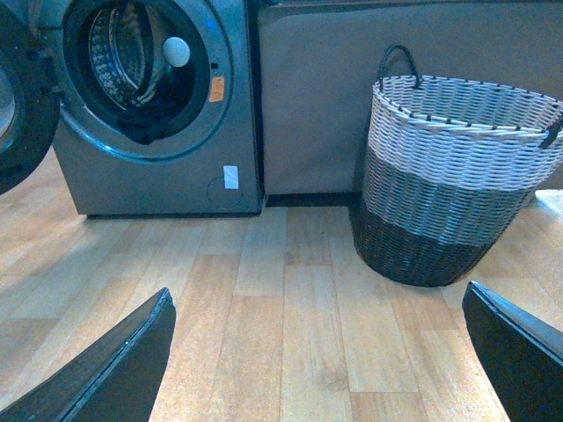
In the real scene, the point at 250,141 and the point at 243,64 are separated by 21cm, point to point.
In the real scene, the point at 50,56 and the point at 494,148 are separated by 104cm, point to point.
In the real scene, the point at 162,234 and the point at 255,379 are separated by 58cm, point to point.
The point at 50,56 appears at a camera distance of 86cm.
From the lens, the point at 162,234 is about 108cm away.
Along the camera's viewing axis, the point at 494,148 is 66cm out.
